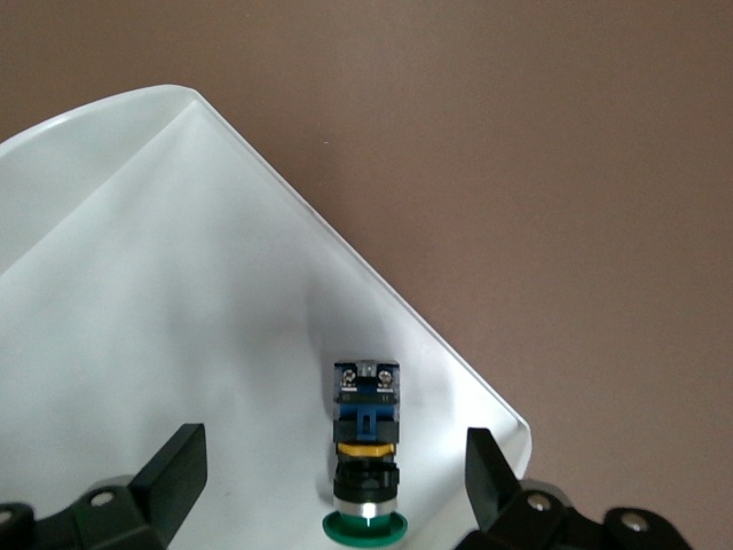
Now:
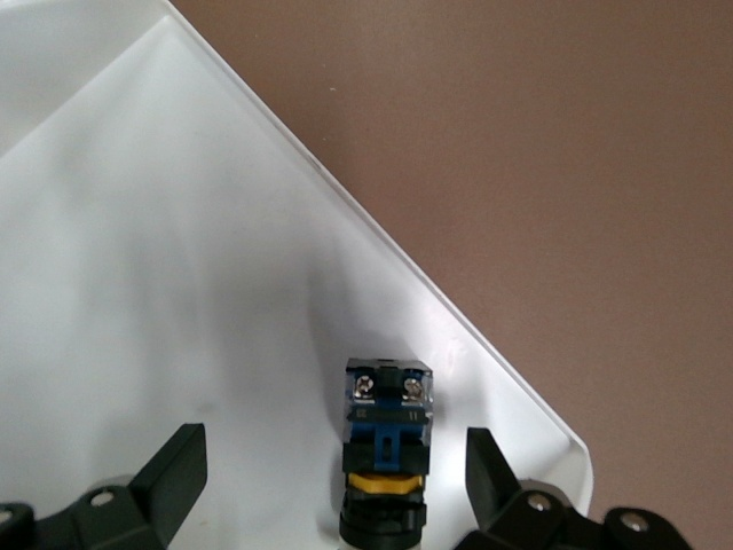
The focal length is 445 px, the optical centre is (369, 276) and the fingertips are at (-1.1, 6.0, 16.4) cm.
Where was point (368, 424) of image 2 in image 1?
[351, 405]
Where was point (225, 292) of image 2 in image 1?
[239, 313]
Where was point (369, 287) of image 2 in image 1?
[355, 304]
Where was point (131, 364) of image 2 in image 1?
[167, 371]
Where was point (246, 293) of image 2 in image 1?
[257, 312]
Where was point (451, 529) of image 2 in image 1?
[424, 495]
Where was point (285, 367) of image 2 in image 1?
[289, 367]
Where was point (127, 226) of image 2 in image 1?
[164, 263]
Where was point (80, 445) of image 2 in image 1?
[130, 433]
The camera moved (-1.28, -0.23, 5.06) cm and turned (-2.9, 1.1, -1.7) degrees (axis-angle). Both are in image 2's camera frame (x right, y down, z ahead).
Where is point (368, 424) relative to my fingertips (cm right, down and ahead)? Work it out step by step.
In image 1: (351, 405)
Lens distortion: small
With the camera's turn undone = (351, 405) rotated by (2.9, -1.1, 1.7) degrees = (339, 380)
Shift in y = 380 - 424 = -44 px
Pixels from centre = 380 - 276 = 104 px
Depth = (focal length × move down - pixels from centre × move ahead) / shift = (445 × (-0.23) - 104 × 5.06) / (-44) = (-102.35 - 526.24) / (-44) = -628.59 / (-44) = 14.3 cm
Right of the camera = (x - centre x) × depth / focal length = (368 - 369) × 14.3 / 445 = 0.0 cm
Down from the camera = (y - centre y) × depth / focal length = (424 - 276) × 14.3 / 445 = 4.8 cm
Offset = (right, down, depth) - fingertips = (0.0, 4.8, 14.3) - (-1.1, 6.0, 16.4) = (1.1, -1.2, -2.1) cm
Would the fingertips close on that exact spot? maybe
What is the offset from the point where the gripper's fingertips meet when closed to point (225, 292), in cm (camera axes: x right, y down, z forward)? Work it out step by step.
In image 1: (239, 313)
Lens distortion: small
With the camera's turn undone = (239, 313) rotated by (2.9, -1.1, 1.7) degrees = (229, 287)
Shift in y = 287 - 292 = -5 px, too small to triangulate
Estimated depth ≈ 18.2 cm
Right of the camera = (x - centre x) × depth / focal length = (225 - 369) × 18.2 / 445 = -5.9 cm
Down from the camera = (y - centre y) × depth / focal length = (292 - 276) × 18.2 / 445 = 0.7 cm
Offset = (right, down, depth) - fingertips = (-5.9, 0.7, 18.2) - (-1.1, 6.0, 16.4) = (-4.8, -5.3, 1.8) cm
Would the fingertips close on that exact spot? no
